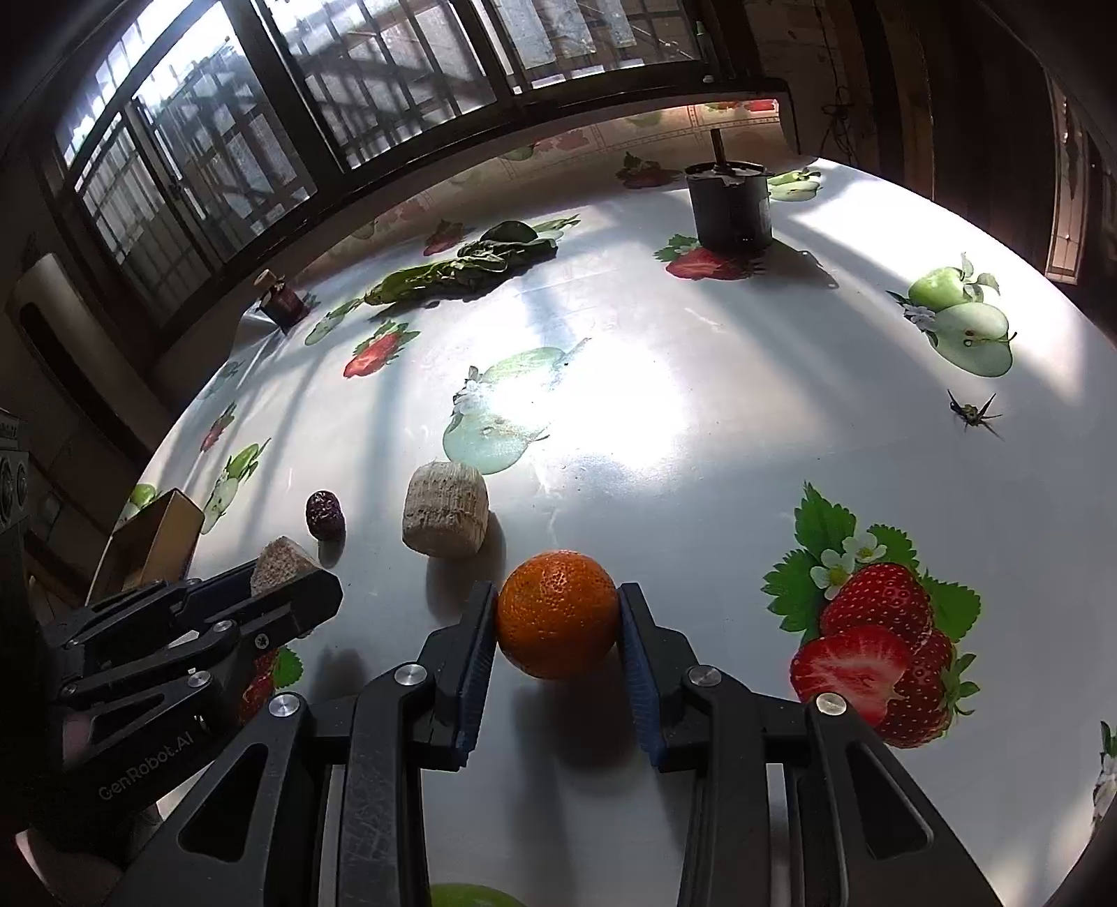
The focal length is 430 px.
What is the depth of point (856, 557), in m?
0.111
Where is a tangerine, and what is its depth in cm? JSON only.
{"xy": [556, 605], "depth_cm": 10.3}
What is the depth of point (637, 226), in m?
0.322
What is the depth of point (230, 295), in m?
1.126
